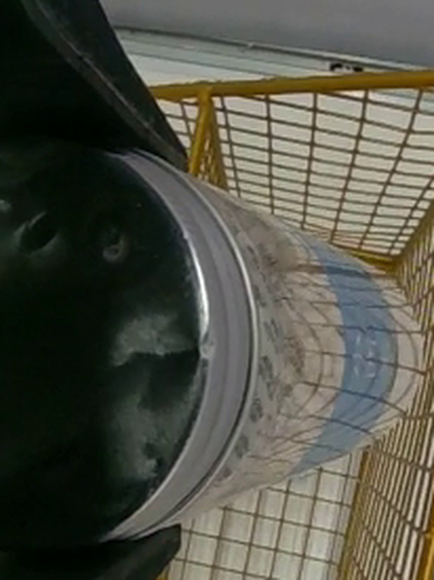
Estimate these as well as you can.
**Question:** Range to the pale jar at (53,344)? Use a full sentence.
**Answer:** From where the picture was taken, the pale jar at (53,344) is about 10.5 cm away.

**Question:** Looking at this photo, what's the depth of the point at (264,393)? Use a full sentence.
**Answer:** The range from the camera to the point at (264,393) is 11.4 cm.

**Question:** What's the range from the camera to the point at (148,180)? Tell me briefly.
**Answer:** The depth of the point at (148,180) is 10.5 cm.

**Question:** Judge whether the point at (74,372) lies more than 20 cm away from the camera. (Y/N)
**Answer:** N.

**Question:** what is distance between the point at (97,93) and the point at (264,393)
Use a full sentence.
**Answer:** A straight line from the point at (97,93) to the point at (264,393) would be 4.5 cm long.

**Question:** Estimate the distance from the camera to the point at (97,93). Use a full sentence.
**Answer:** Along the camera's viewing axis, the point at (97,93) is 10.6 cm out.

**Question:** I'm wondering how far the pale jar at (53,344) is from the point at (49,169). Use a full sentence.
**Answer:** The straight-line distance between the point at (49,169) and the pale jar at (53,344) is 2.2 cm.

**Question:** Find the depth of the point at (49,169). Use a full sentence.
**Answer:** Looking through the camera, the point at (49,169) is about 10.9 cm away.

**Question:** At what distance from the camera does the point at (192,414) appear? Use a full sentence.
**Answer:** In camera coordinates, the point at (192,414) has a depth of 9.8 cm.

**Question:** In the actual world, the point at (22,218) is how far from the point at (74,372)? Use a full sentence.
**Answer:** A straight line from the point at (22,218) to the point at (74,372) would be 2.1 cm long.

